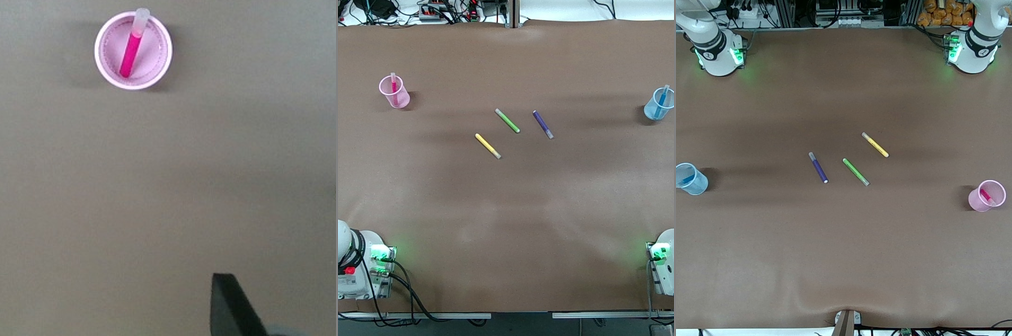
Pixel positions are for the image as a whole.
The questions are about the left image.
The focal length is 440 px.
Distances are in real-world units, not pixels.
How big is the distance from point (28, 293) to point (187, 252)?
0.256m

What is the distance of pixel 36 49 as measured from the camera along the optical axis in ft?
1.891

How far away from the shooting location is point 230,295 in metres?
0.139

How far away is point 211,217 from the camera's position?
2.181ft

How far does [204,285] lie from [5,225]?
12.44 inches

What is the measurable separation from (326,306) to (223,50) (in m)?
0.422

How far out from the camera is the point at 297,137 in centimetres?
64.2

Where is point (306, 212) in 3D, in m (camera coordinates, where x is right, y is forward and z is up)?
(0.198, 0.675, -0.063)

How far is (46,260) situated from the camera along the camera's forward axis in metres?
0.665

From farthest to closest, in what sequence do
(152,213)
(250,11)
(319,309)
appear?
1. (319,309)
2. (152,213)
3. (250,11)

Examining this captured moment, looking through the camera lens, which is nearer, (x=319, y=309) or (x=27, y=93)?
(x=27, y=93)

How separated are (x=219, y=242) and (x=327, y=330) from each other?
0.225m

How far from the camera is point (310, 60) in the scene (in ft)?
2.012

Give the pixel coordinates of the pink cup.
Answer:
[110,67]

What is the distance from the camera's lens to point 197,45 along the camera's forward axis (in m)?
0.594

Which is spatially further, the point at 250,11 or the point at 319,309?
the point at 319,309

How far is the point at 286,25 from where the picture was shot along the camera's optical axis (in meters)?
0.597

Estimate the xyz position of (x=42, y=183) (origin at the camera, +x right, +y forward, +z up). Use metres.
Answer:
(-0.185, 0.630, -0.023)

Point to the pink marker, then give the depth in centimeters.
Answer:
(131, 51), 53.0 centimeters
